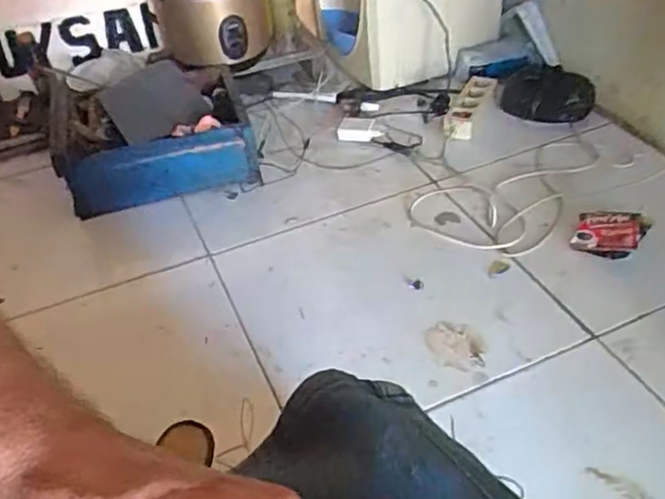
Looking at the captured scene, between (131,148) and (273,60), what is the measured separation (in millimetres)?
413

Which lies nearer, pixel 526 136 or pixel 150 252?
pixel 150 252

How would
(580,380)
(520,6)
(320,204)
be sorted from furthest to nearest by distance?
(520,6) > (320,204) > (580,380)

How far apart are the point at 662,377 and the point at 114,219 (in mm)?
850

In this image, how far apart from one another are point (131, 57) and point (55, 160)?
16.17 inches

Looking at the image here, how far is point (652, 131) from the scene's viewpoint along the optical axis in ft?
3.797

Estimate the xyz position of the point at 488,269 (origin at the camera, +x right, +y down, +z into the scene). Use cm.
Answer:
(21.9, 2.8, 93.3)

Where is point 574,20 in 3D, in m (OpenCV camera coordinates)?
(0.440, -0.416, 1.204)

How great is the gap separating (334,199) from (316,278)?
16.9 centimetres

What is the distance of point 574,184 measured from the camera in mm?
1057

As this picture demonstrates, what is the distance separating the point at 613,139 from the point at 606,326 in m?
0.452

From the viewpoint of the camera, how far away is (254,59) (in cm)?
131.5

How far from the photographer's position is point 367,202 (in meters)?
1.077

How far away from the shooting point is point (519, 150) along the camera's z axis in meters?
1.151

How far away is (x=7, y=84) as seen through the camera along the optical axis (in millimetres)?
1349

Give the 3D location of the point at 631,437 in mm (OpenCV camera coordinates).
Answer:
(338, 212, 748)

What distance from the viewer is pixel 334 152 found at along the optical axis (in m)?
1.184

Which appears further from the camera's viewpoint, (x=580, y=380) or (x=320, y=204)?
(x=320, y=204)

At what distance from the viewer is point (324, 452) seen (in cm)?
26.1

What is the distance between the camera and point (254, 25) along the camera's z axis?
1263 mm

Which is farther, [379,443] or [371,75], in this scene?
[371,75]

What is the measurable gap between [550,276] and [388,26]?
59.3cm

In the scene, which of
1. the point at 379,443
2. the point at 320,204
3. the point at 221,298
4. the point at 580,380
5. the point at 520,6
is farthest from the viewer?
the point at 520,6
